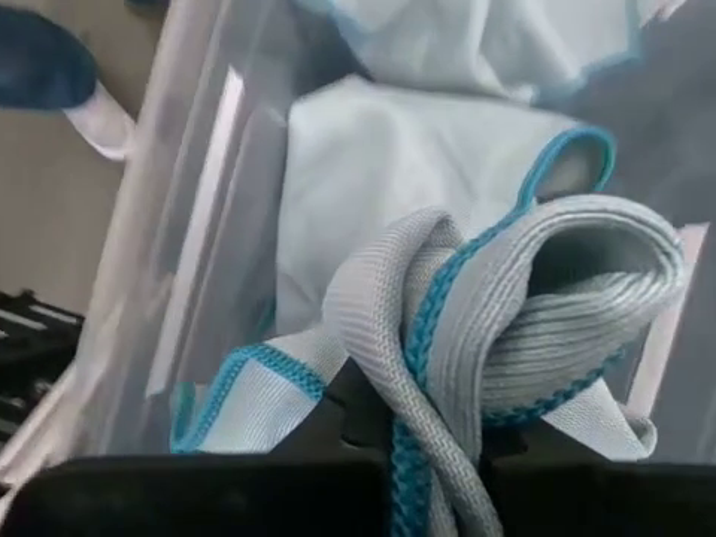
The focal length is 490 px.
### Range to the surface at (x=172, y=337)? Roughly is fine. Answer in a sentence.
Its depth is about 16 centimetres.

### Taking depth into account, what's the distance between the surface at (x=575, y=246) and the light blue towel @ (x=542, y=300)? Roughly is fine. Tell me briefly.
Looks like 1 centimetre.

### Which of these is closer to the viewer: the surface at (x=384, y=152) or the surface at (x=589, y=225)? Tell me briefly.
The surface at (x=589, y=225), I think.

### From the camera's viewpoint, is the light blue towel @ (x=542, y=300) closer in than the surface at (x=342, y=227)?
Yep.

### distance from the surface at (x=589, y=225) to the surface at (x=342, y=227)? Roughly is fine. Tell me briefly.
Somewhere around 13 centimetres.

